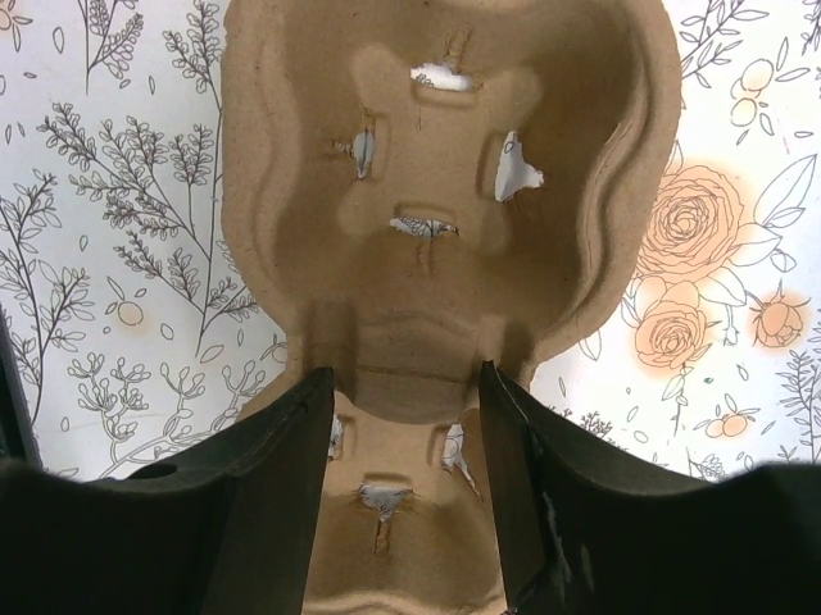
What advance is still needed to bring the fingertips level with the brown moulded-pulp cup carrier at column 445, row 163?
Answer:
5.2 centimeters
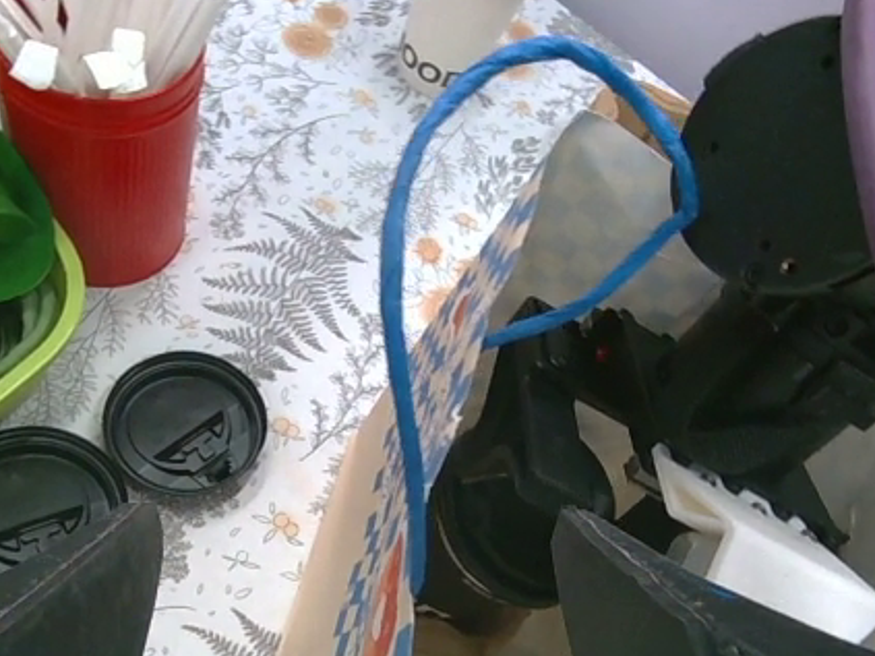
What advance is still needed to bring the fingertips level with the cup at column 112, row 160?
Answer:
28.2 centimeters
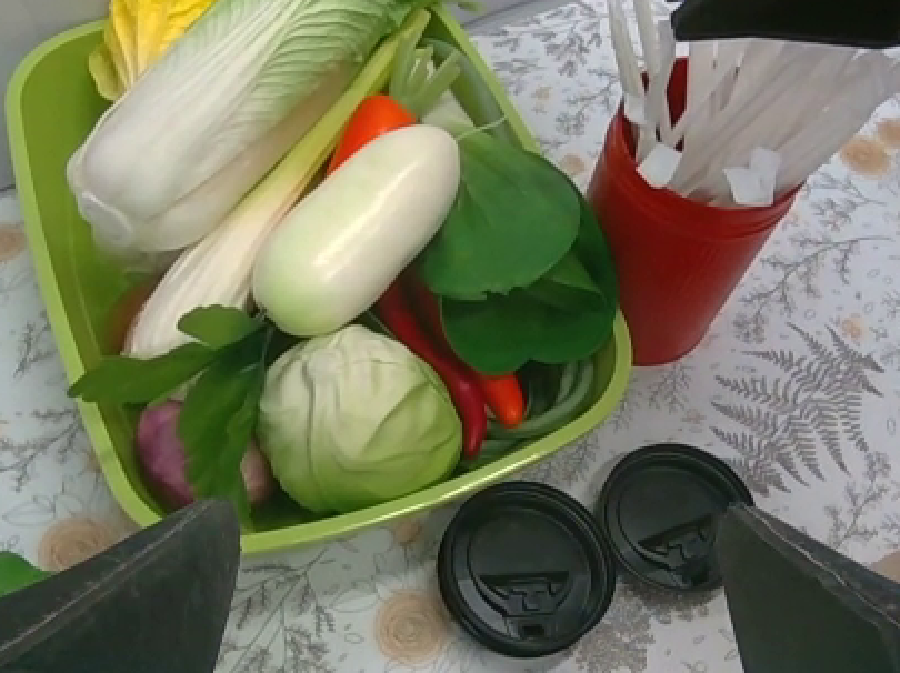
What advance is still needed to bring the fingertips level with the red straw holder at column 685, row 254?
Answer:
27.4 centimeters
